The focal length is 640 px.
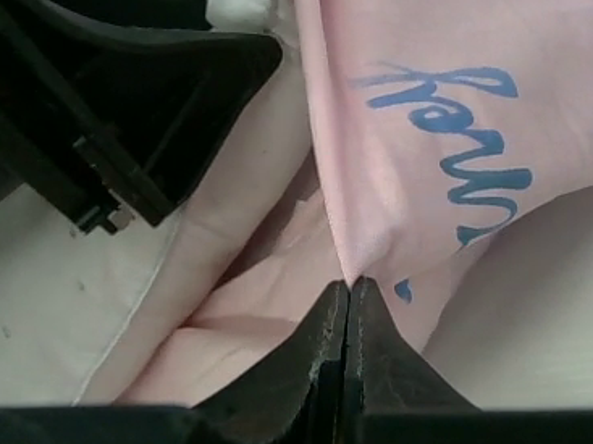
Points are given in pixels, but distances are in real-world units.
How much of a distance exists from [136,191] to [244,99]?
57 millimetres

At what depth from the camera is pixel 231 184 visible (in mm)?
264

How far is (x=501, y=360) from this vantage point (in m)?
0.258

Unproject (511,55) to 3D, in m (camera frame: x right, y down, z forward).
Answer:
(0.071, -0.055, 0.203)

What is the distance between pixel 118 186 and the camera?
209mm

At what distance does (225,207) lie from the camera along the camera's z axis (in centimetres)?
26.4

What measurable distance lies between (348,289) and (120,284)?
0.136 metres

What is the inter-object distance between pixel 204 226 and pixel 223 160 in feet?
0.090

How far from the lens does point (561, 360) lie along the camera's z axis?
0.243 meters

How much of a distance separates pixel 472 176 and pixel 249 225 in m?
0.117

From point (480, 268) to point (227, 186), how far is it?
11.3 centimetres

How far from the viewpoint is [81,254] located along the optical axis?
0.813 ft

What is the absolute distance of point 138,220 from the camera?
246 millimetres

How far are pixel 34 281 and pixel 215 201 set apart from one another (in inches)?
2.84

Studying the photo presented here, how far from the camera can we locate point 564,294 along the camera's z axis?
24.5cm

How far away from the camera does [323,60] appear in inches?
7.44

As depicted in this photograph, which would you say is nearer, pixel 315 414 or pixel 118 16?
pixel 315 414

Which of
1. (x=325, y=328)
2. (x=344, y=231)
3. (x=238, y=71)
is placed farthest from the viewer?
(x=238, y=71)

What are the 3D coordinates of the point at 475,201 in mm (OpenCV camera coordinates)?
(53, -6, 184)

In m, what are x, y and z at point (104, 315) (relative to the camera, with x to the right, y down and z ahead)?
(-0.071, 0.035, 0.251)

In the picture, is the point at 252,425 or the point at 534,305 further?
the point at 534,305

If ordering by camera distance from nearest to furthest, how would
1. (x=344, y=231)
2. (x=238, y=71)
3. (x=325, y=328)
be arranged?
(x=325, y=328) < (x=344, y=231) < (x=238, y=71)
